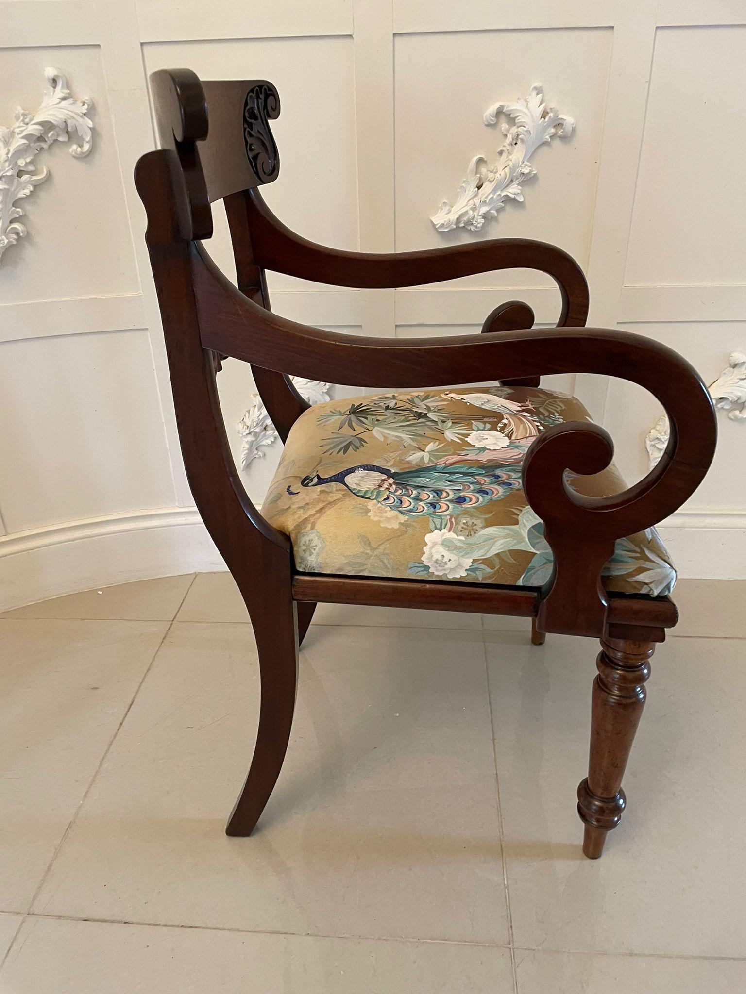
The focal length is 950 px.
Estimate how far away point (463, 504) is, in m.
1.175
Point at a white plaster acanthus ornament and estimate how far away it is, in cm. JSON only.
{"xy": [507, 164], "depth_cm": 157.8}
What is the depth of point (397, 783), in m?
1.460
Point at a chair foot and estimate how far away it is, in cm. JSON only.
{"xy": [270, 712], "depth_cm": 129.0}
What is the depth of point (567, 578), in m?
1.114
